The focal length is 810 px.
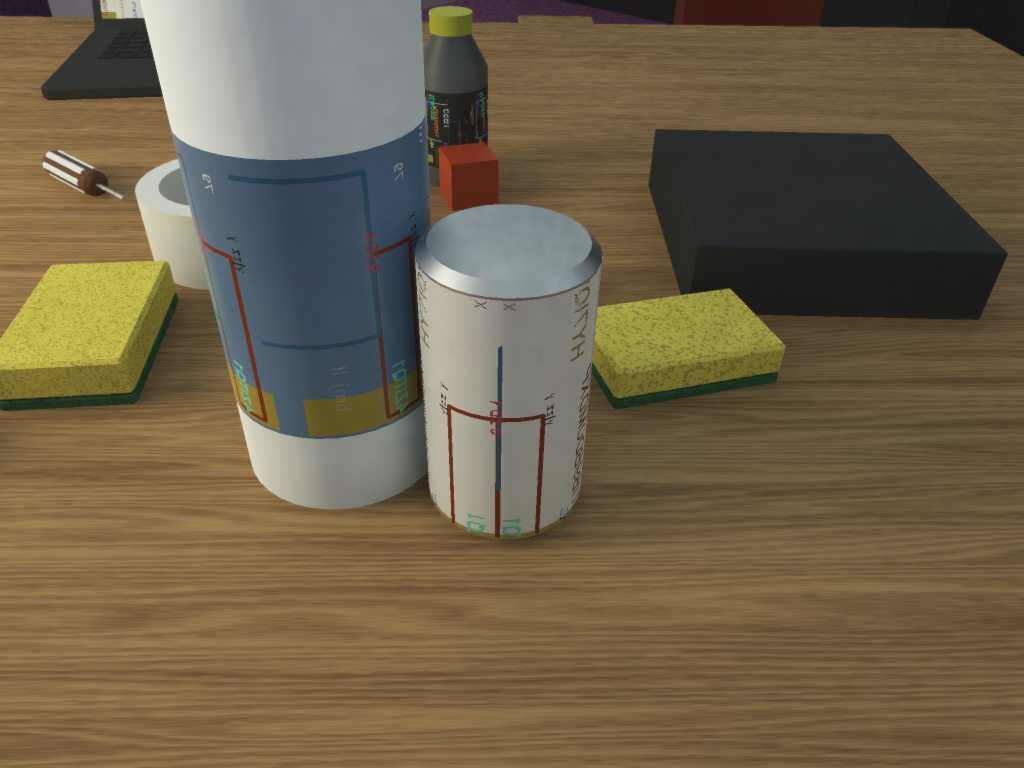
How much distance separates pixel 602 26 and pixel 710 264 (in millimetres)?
672

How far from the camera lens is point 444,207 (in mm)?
585

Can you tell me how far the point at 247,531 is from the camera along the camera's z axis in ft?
1.10

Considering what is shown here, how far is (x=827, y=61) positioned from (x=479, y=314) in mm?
809

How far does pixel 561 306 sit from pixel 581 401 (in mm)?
51

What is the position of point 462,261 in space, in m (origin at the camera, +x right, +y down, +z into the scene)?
(-0.017, -0.041, 0.270)

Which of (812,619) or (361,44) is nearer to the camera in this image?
(361,44)

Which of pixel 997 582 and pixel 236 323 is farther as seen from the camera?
pixel 997 582

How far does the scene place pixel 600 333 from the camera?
41.3 centimetres

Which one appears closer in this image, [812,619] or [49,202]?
[812,619]

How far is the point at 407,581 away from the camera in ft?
1.03

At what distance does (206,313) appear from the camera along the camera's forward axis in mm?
466

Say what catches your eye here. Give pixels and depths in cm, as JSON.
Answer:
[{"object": "box", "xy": [818, 226], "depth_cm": 47.0}]

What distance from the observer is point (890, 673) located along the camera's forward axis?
0.941 ft

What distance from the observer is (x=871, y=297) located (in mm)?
467

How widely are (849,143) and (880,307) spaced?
0.17 m

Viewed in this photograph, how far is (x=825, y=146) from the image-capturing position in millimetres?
572

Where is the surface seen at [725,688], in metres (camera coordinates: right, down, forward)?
(0.074, 0.106, 0.281)
